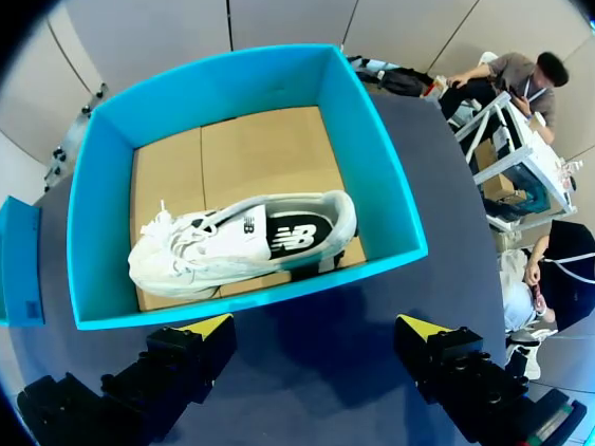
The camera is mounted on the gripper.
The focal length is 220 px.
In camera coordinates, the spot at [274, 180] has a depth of 12.8 inches.
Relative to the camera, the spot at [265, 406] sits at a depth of 9.6 inches.
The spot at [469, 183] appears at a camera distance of 14.5 inches.
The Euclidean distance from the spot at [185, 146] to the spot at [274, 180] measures 6.7 inches.
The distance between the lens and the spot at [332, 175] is 13.2 inches.
